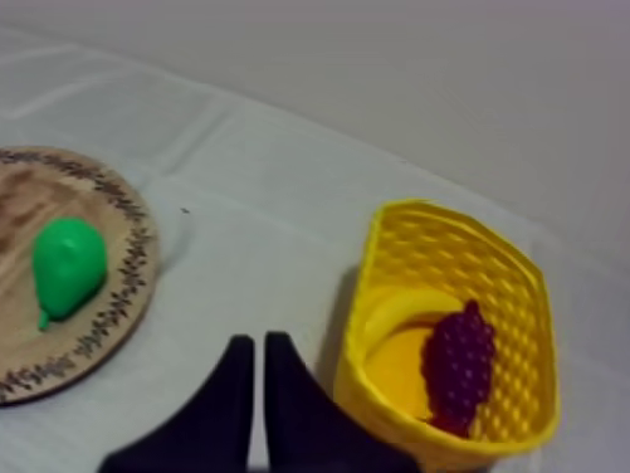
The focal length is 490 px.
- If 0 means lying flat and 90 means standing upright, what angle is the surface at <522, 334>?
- Roughly 75°
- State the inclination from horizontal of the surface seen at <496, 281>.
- Roughly 81°
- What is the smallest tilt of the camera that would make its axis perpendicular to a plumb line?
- Roughly 44°
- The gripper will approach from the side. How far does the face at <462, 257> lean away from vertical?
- Roughly 6°
